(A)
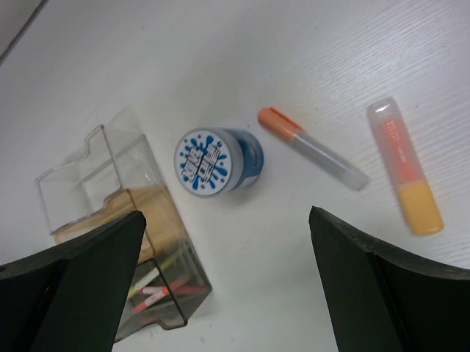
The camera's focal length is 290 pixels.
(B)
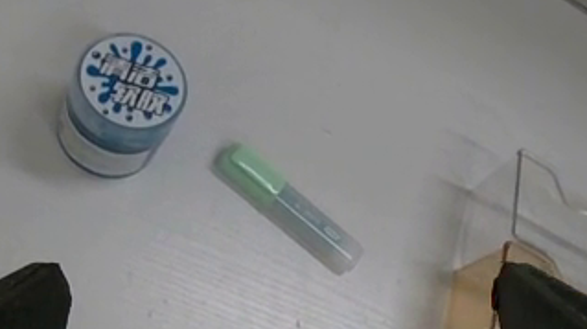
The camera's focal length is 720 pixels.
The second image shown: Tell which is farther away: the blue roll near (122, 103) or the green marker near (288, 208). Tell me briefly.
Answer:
The green marker is the more distant one.
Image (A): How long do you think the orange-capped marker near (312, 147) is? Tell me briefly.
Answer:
It comes to about 0.121 m.
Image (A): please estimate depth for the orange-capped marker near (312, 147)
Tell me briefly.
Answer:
That's 0.277 m.
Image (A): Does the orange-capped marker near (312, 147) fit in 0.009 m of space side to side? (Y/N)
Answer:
N.
